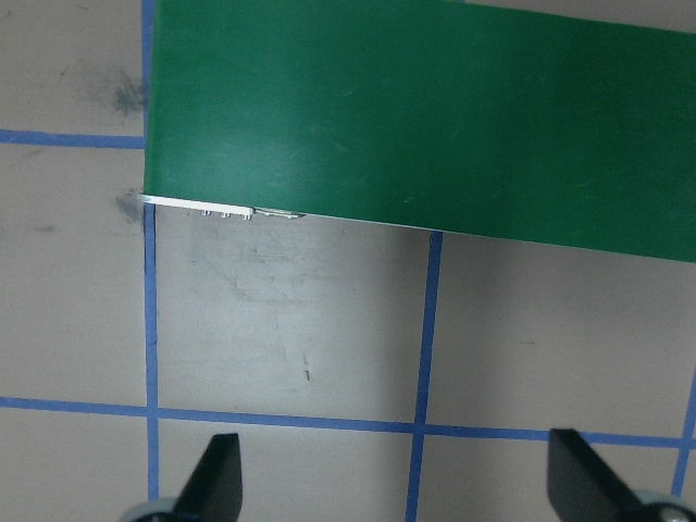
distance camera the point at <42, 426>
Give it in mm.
459

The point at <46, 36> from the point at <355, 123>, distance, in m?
0.27

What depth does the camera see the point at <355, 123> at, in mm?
346

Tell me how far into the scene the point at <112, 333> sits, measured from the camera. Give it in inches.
17

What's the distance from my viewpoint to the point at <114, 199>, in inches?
17

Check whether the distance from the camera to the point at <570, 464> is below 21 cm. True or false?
True

